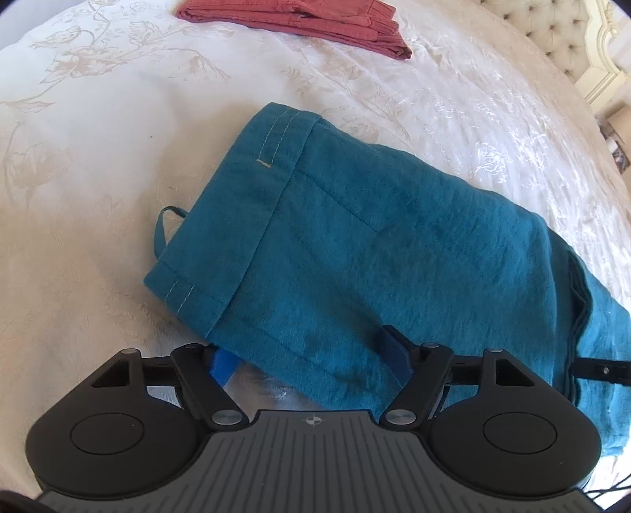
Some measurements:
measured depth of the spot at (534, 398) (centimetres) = 5.6
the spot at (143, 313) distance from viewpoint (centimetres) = 12.7
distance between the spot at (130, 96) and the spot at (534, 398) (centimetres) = 28.2
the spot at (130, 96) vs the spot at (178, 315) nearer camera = spot at (178, 315)
